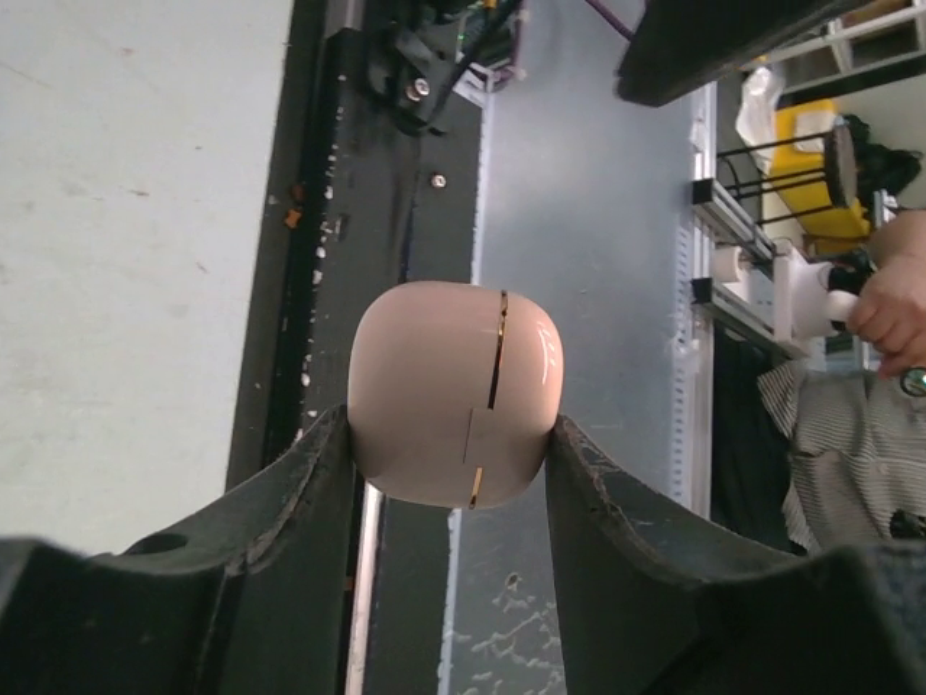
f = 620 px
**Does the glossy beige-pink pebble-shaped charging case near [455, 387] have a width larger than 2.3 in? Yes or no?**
no

